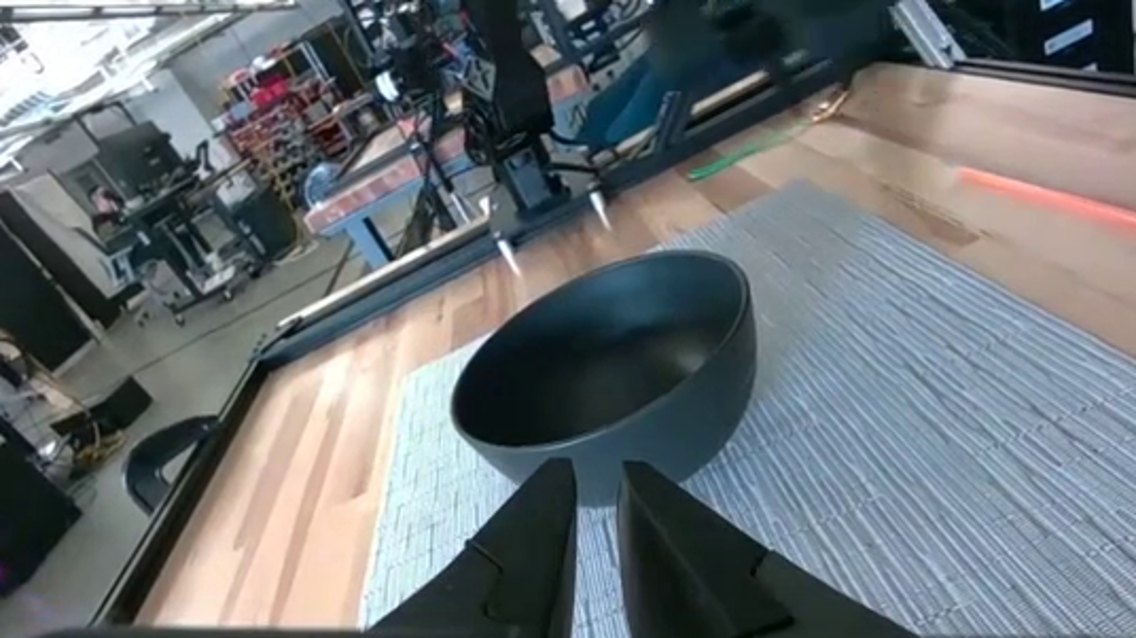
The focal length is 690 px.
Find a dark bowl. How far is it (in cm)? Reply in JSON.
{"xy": [607, 382], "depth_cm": 38.4}
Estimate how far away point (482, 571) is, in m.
0.069
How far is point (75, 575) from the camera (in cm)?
289.6
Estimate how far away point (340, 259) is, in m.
4.038
